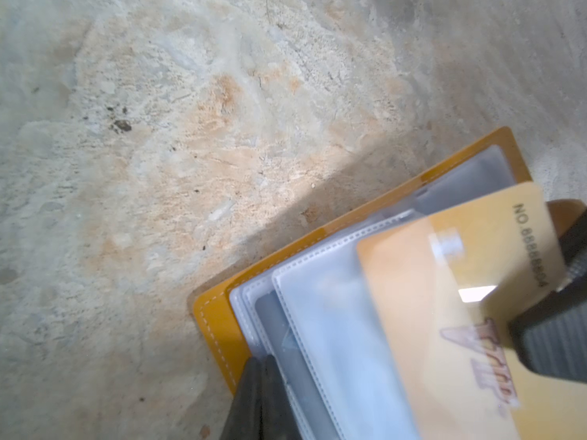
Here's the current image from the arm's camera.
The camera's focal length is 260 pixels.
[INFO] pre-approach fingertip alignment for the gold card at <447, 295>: right: 6 cm; up: 3 cm
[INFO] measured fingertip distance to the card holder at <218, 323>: 2 cm
